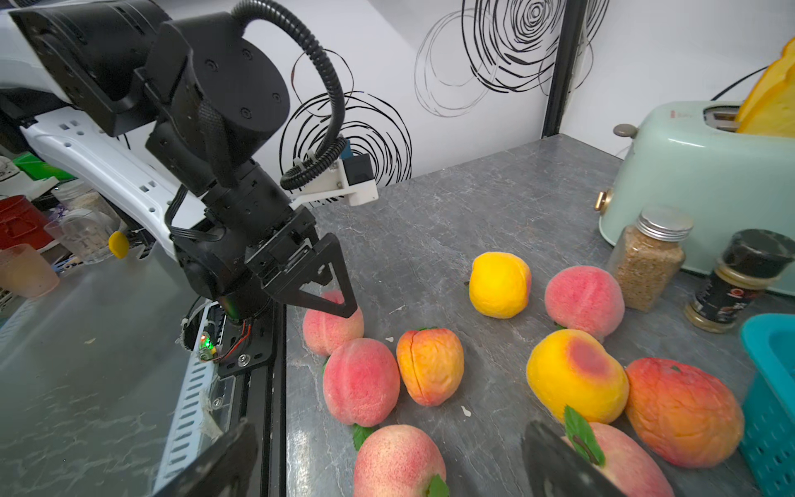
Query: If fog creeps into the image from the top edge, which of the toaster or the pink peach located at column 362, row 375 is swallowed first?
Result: the toaster
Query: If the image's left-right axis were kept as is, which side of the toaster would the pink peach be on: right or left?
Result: left
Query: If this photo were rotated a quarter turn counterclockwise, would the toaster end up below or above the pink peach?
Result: above
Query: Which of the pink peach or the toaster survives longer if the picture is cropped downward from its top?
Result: the pink peach
